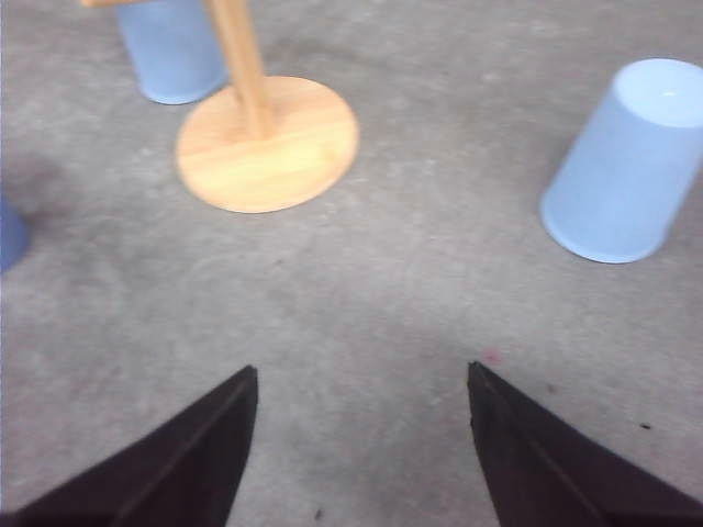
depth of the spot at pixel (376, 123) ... 17 in
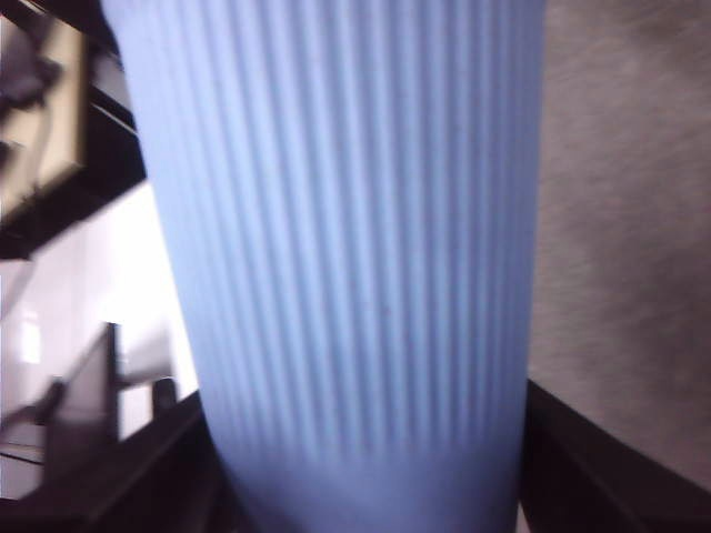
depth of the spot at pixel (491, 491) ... 4 in
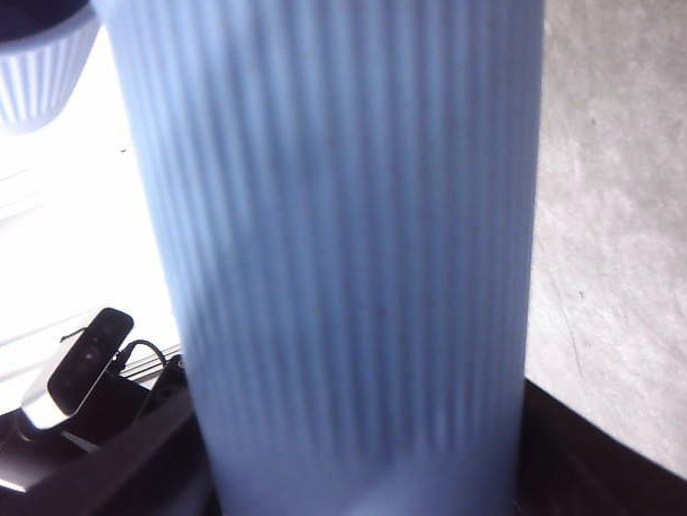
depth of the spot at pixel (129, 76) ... 3 in
